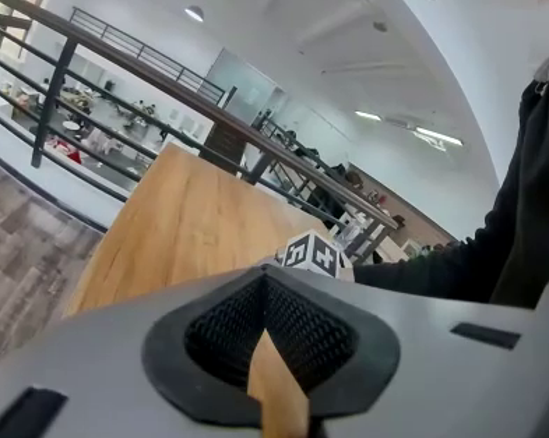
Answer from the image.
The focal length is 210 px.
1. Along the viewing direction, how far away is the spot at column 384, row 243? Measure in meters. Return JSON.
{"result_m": 1.963}
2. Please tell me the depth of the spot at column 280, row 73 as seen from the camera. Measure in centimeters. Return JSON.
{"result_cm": 514.9}
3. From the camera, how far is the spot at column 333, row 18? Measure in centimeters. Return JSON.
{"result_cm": 278.0}
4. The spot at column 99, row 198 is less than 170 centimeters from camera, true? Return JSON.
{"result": true}
